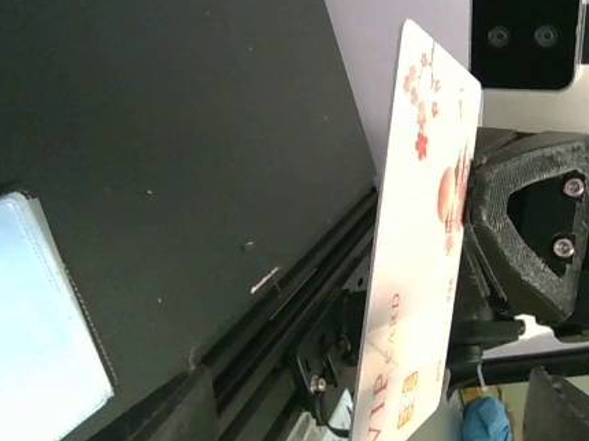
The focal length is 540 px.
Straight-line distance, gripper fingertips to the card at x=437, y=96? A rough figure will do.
approximately 6 cm
